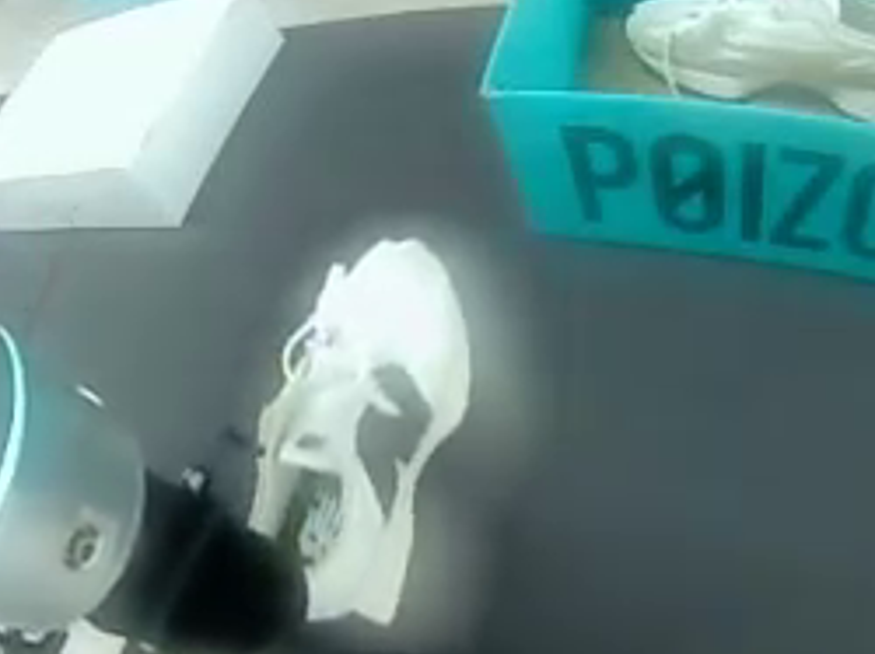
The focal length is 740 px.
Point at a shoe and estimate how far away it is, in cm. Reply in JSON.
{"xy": [372, 396], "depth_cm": 47.9}
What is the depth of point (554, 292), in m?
0.556
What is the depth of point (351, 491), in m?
0.459
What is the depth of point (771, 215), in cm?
45.8
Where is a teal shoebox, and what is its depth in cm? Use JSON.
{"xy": [761, 183], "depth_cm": 43.3}
